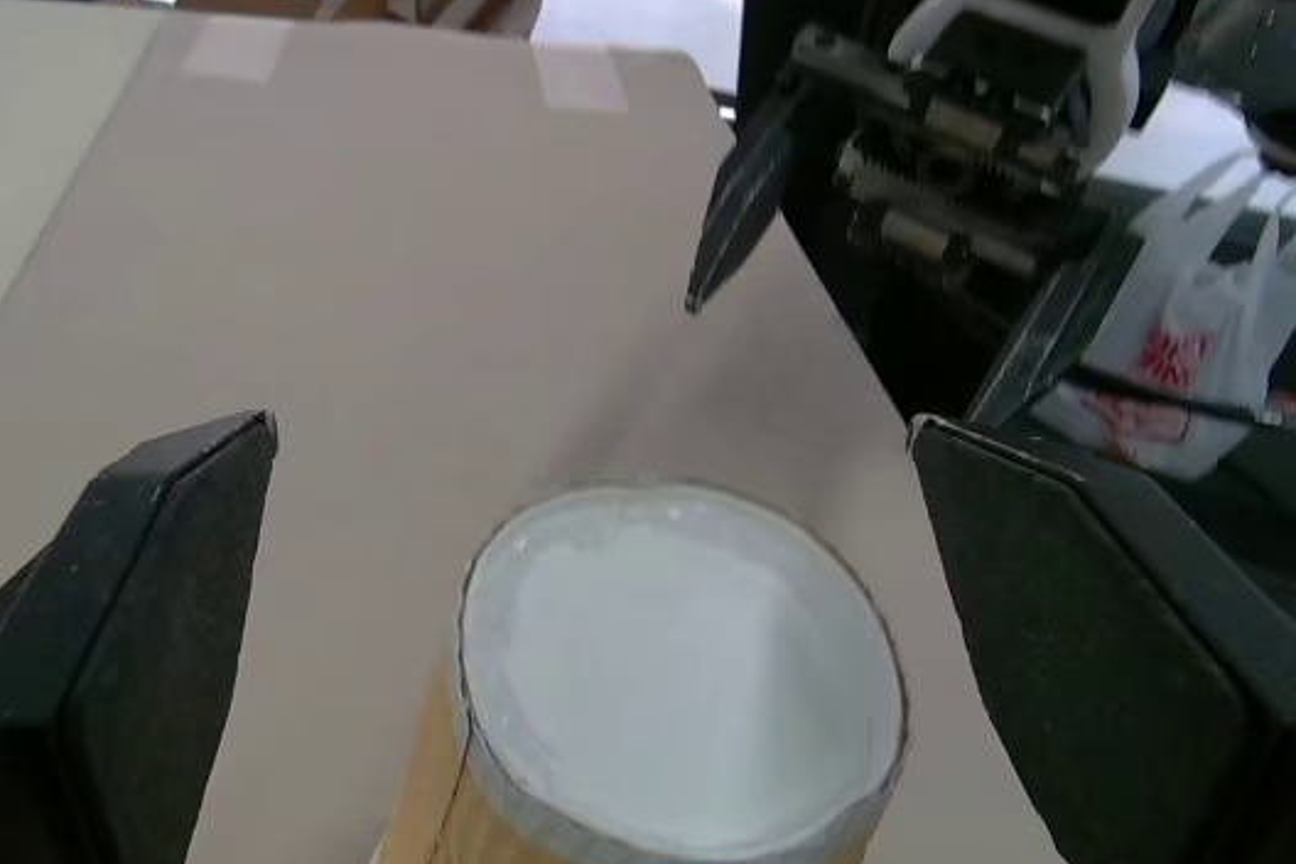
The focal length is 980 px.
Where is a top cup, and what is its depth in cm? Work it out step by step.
Location: (671, 737)
Endpoints: (449, 690), (872, 832)
Size in the image = sqrt((872 - 449)**2 + (832 - 690)**2) = 446 px
True size ~ 5.0 cm
Depth = focal length * true size / size in the image = 980 * 5.0 / 446 = 11.0 cm
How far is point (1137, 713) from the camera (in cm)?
6.8
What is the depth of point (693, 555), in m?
0.122
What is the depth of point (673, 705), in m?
0.111
